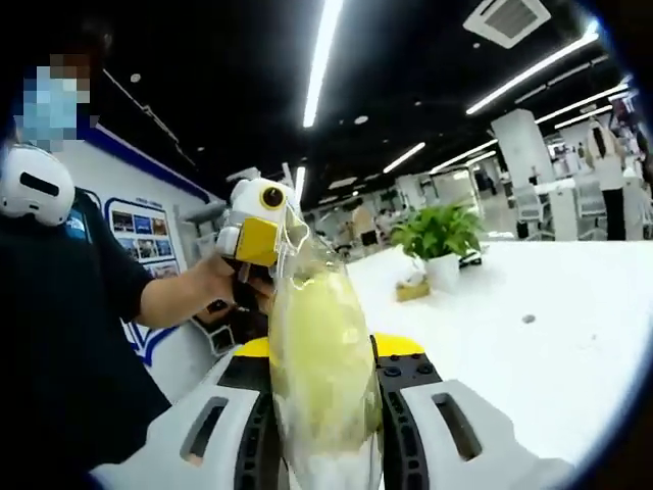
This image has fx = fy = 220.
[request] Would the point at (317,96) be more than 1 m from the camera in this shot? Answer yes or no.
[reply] Yes.
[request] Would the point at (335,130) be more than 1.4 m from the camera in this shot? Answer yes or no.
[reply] Yes.
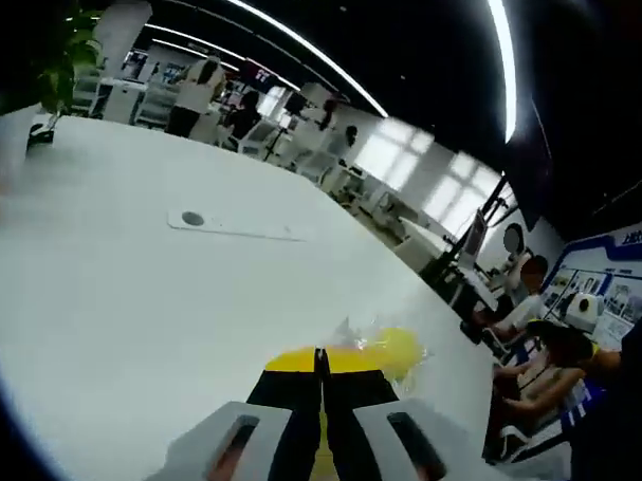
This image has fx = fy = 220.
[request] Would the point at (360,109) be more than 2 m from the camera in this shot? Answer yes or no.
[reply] Yes.
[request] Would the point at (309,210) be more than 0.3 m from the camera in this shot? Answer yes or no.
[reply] Yes.
